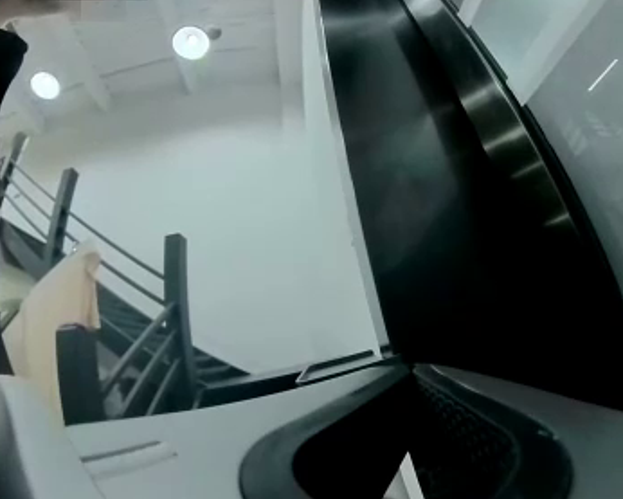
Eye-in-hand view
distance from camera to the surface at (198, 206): 4.08 metres.
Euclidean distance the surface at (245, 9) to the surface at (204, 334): 4.77 metres.
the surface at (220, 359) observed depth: 3.40 metres.
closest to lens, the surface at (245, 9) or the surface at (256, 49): The surface at (245, 9).
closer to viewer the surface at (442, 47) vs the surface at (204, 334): The surface at (442, 47).
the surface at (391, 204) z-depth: 0.32 metres.
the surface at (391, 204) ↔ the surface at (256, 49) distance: 5.41 metres.
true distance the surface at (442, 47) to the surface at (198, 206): 4.15 metres.
